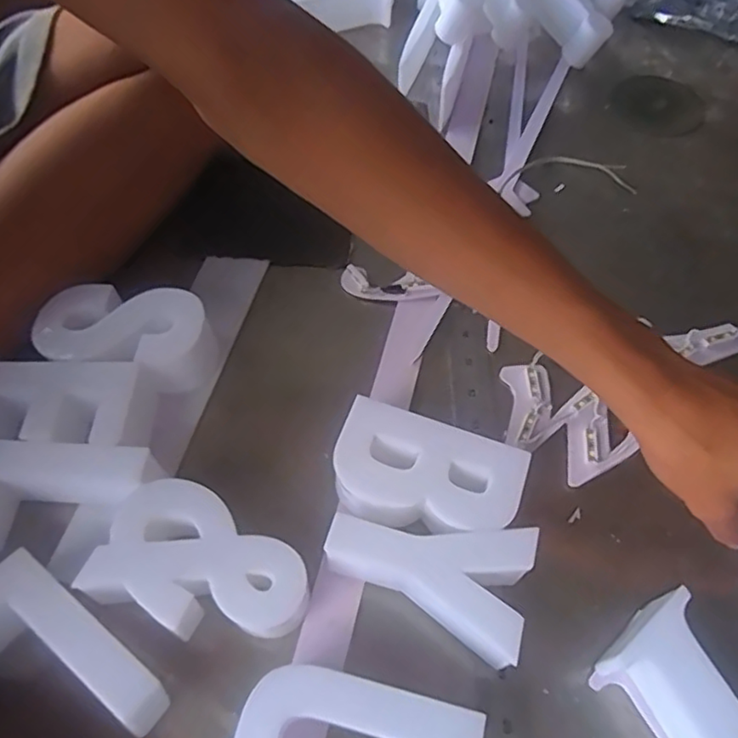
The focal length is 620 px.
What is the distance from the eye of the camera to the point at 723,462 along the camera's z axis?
0.977 feet

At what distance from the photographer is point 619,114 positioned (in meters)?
0.602

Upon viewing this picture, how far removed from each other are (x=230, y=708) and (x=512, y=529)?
179mm

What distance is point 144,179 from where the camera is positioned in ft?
1.582

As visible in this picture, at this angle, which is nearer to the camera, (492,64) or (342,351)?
(342,351)

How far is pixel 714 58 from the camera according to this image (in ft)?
2.183

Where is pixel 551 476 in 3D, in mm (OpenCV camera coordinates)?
(119, 70, 404)

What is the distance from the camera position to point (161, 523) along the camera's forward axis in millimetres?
342

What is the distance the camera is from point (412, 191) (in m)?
0.296

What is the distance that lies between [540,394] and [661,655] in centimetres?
17.4

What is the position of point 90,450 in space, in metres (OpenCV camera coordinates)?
(-0.163, 0.048, 0.365)

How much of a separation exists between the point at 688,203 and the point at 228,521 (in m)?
0.479

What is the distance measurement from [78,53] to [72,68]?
1.3cm

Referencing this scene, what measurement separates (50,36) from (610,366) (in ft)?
1.468

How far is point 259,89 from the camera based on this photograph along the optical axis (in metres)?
0.283

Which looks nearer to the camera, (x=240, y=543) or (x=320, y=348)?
(x=240, y=543)

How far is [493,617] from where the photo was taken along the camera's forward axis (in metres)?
0.318

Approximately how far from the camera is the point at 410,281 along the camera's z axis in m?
0.474

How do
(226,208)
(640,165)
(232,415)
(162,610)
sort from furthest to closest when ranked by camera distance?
1. (640,165)
2. (226,208)
3. (232,415)
4. (162,610)

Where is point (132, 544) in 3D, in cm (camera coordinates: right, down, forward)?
(-12.8, 9.5, 33.5)

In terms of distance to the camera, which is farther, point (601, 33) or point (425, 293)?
point (601, 33)

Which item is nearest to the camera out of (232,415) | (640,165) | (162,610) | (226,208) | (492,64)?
(162,610)

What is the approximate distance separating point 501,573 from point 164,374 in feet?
0.794
